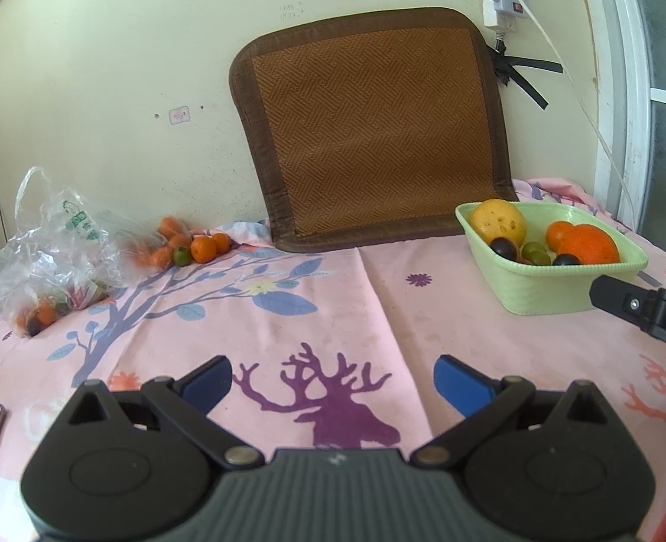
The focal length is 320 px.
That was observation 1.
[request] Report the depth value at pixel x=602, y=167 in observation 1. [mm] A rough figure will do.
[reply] 445 millimeters
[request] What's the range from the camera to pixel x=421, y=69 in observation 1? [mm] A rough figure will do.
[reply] 380 millimeters
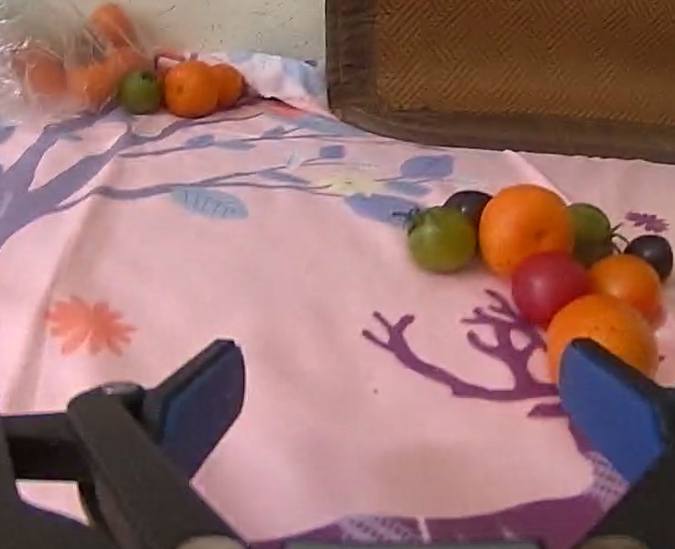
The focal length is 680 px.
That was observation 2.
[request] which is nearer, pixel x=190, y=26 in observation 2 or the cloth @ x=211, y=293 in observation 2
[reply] the cloth @ x=211, y=293 in observation 2
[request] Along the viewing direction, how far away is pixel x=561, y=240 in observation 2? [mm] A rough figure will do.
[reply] 261 millimeters
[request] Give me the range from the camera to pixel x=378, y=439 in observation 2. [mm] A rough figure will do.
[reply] 197 millimeters
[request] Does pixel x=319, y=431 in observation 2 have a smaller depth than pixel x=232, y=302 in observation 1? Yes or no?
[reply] yes
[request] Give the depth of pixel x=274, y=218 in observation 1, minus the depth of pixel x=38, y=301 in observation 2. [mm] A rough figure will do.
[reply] 247 millimeters
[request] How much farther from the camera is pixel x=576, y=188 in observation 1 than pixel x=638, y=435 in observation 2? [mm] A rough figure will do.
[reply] 327 millimeters
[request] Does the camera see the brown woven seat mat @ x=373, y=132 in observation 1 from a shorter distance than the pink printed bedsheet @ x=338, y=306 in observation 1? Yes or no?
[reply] no
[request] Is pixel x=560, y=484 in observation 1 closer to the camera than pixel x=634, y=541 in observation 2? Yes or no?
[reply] yes
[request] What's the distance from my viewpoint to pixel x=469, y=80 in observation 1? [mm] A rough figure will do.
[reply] 383 millimeters
